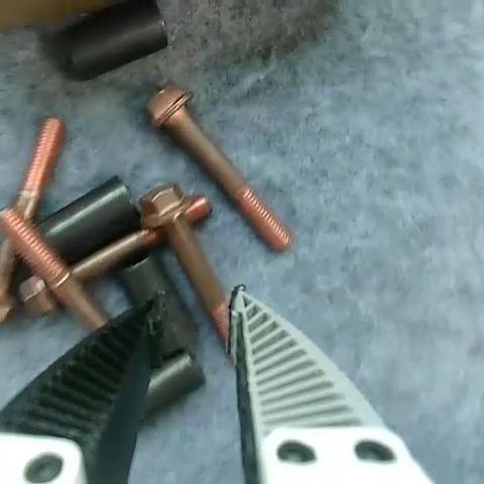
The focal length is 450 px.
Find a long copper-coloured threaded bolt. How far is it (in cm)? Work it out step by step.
Location: (169, 113)
Edge pixels: (156, 93), (291, 233)
Size in the image = √((291 − 156)² + (233 − 93)²) = 194 px
True size ≈ 7.7 cm
Distance from the camera = focal length × true size / size in the image = 450 × 7.7 / 194 = 17.9 cm
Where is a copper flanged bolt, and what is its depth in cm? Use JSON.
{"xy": [164, 206], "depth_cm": 16.2}
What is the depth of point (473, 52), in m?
0.19
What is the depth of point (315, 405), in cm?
8.6
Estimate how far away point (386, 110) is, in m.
0.19
